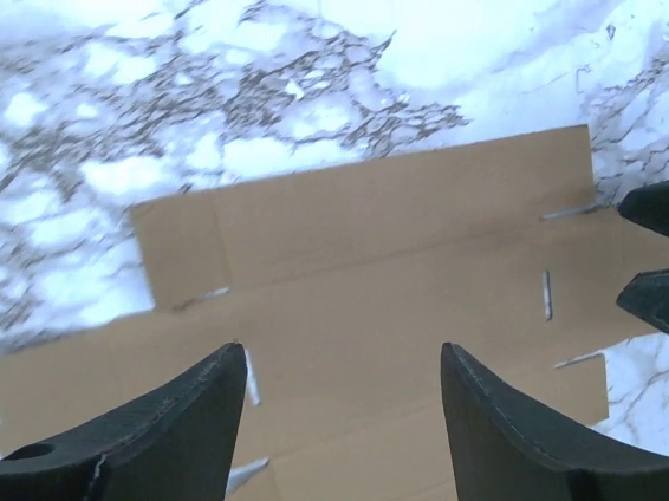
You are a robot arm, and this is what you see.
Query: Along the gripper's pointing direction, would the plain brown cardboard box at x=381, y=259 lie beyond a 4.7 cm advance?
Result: yes
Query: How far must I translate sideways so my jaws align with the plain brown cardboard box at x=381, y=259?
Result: right: 1.6 cm
